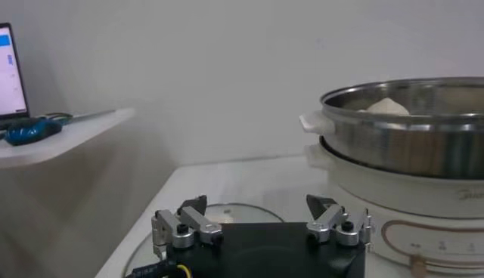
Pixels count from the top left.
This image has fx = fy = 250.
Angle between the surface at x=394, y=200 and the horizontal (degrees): 85°
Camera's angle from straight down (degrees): 72°
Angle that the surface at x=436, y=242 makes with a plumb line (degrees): 2°
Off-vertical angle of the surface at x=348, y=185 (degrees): 9°
